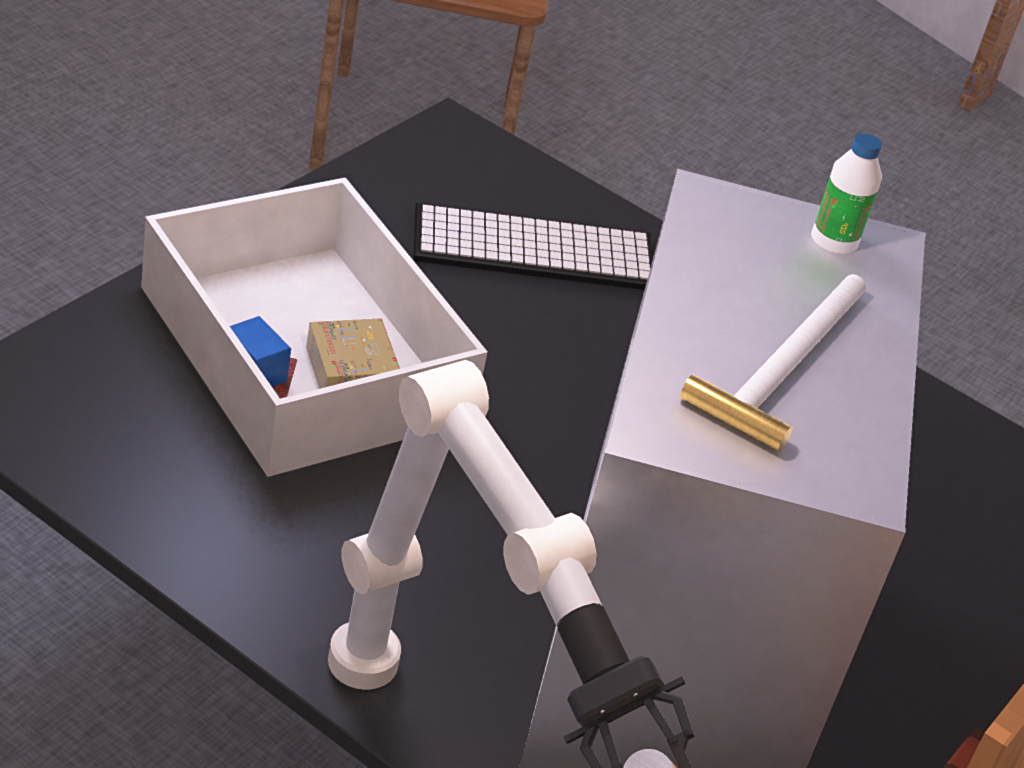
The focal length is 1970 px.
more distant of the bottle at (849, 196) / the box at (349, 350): The box
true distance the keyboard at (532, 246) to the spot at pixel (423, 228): 0.16 meters
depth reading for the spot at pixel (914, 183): 4.47 meters
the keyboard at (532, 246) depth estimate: 2.89 meters
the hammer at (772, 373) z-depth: 1.94 meters
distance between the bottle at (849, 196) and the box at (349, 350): 0.77 meters
